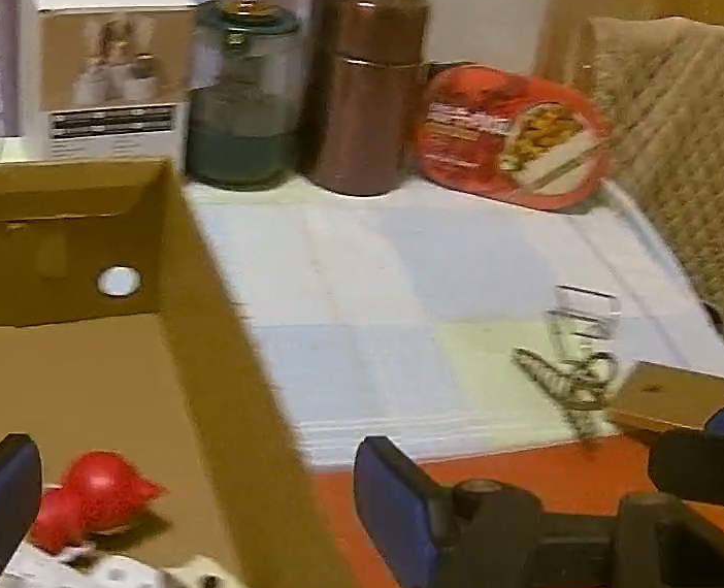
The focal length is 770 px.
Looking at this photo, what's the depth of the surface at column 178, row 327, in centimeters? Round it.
Its depth is about 48cm.
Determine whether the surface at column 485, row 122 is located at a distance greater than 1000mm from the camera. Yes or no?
No
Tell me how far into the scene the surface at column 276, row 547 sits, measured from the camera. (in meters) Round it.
Depth: 0.33m.
